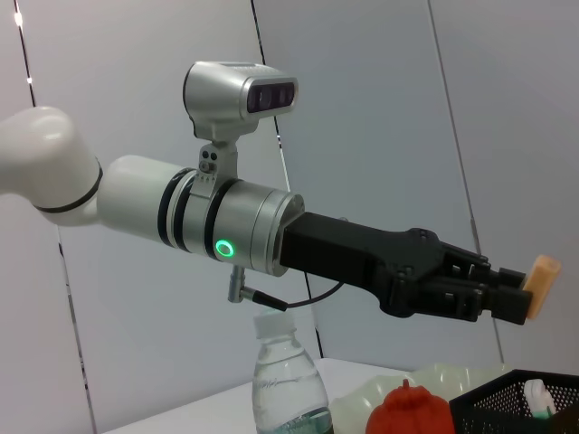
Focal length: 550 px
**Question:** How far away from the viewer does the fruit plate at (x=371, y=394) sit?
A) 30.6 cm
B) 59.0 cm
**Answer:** B

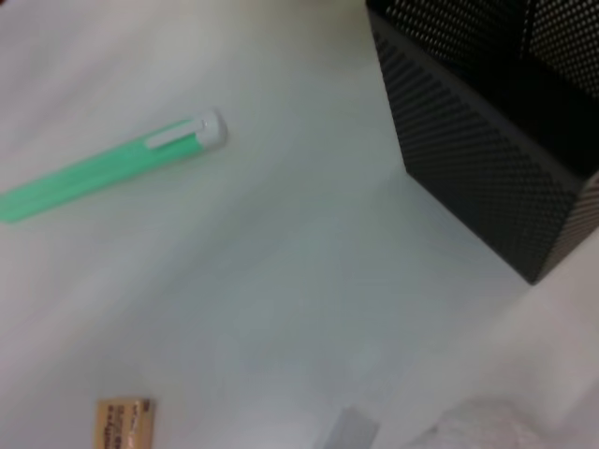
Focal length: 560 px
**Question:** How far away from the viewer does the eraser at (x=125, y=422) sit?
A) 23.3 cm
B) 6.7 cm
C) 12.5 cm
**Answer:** A

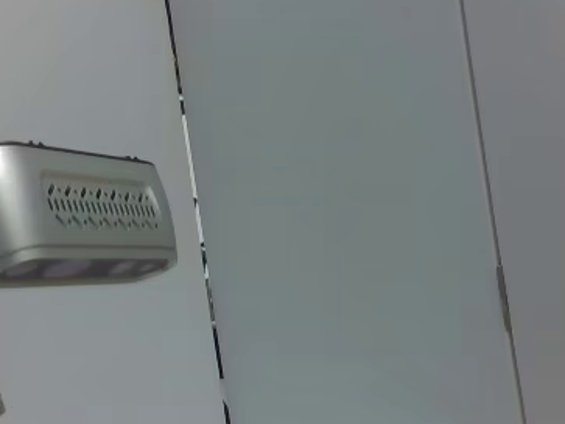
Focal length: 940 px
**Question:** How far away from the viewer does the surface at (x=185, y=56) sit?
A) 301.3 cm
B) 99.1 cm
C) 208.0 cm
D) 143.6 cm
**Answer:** B

